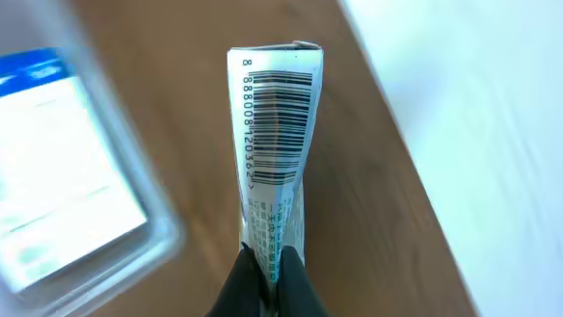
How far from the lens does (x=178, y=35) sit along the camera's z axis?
0.331 meters

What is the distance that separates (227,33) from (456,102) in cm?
29.5

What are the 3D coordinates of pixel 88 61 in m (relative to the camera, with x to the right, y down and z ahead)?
(-0.183, -0.092, 0.287)

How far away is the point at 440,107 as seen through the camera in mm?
418

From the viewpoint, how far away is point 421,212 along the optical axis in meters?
0.509

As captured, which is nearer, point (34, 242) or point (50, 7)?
point (34, 242)

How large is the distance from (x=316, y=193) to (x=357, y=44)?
0.738 ft

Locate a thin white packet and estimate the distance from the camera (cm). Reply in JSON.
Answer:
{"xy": [274, 120], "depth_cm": 8.1}

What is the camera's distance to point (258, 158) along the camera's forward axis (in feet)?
0.272

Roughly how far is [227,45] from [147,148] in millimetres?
148

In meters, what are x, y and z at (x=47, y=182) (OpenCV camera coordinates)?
(-0.188, 0.019, 0.242)

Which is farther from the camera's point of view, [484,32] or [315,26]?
[315,26]

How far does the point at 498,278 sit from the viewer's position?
1.602 ft

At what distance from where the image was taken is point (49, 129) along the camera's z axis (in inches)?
9.62

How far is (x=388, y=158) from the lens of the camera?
1.567 ft

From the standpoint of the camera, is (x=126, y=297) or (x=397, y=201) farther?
(x=397, y=201)

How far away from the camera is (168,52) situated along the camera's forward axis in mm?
325

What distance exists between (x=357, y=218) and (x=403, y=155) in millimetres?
132
